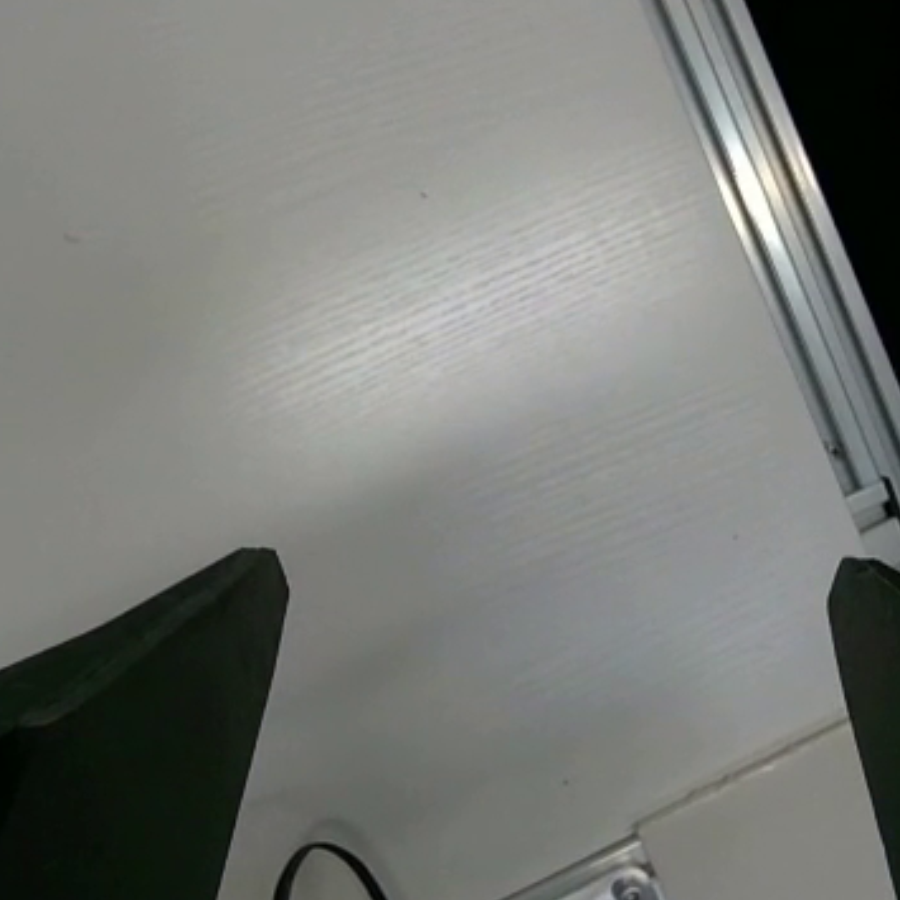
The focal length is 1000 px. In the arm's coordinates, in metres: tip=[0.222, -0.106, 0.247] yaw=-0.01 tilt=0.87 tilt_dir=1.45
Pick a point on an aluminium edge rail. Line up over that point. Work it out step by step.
Aluminium edge rail: at (754, 211)
Spot straight below the gripper: (477, 485)
Offset right in the picture: about 0.120 m
Offset up in the picture: about 0.115 m
Picture right, in the arm's axes = (cos(yaw), sin(yaw)) = (cos(-0.01), sin(-0.01)) = (1.000, -0.010)
Picture up, in the arm's axes = (-sin(yaw), cos(yaw)) = (0.010, 1.000)
Move = offset right * picture right + offset up * picture up = 0.120 * (1.000, -0.010) + 0.115 * (0.010, 1.000) = (0.121, 0.114) m
New position = tip + move = (0.222, -0.106) + (0.121, 0.114) = (0.343, 0.008) m
Length of the move = sqrt(0.121^2 + 0.114^2) = 0.166 m
Lined up to begin with (within 0.02 m)? 0.166 >= 0.02, so no
